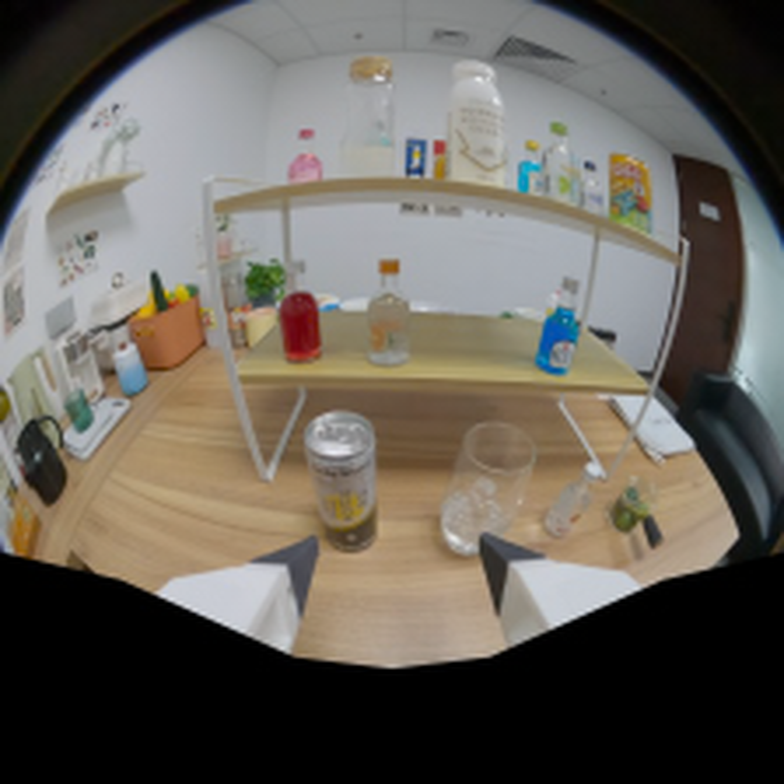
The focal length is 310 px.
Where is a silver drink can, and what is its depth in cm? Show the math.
Position in the image: (344, 481)
Edge pixels: (316, 481), (376, 481)
Size in pixels = 376 - 316 = 60 px
Physical size ≈ 4.7 cm
Depth = focal length · physical size / size in pixels = 310 · 4.7 / 60 = 24.3 cm
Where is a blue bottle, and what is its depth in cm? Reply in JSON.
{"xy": [558, 334], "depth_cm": 26.3}
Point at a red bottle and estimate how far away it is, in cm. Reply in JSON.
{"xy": [302, 327], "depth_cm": 27.2}
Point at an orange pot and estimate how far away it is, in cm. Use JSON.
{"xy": [169, 330], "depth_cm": 57.0}
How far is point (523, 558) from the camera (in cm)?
9.2
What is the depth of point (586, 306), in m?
0.41
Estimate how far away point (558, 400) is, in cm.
53.2
